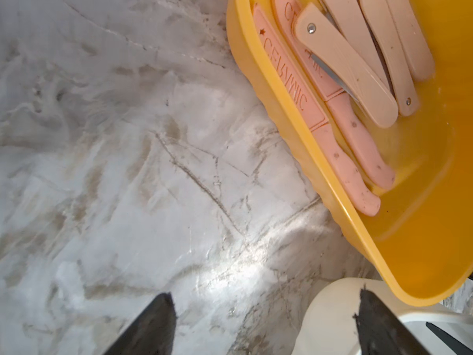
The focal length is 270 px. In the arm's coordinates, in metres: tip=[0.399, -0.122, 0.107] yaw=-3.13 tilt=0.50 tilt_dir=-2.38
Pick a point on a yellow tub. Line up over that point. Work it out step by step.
Yellow tub: pixel (466, 176)
Going straight down, the gripper lands at: (216, 217)
Gap right in the picture ≈ 0.211 m
Gap up in the picture ≈ 0.014 m
Picture right, in the arm's axes = (cos(yaw), sin(yaw)) = (cos(-3.13), sin(-3.13)) = (-1.000, -0.012)
Picture up, in the arm's axes = (-sin(yaw), cos(yaw)) = (0.012, -1.000)
Move = gap right × picture right + gap up × picture up = 0.211 × (-1.000, -0.012) + 0.014 × (0.012, -1.000) = (-0.211, -0.017) m
Goal = tip + move = (0.399, -0.122) + (-0.211, -0.017) = (0.188, -0.139) m
Distance to move = √((-0.211)² + (-0.017)²) = 0.212 m
Lined up already (within 0.02 m)? 0.212 ≥ 0.02, so no
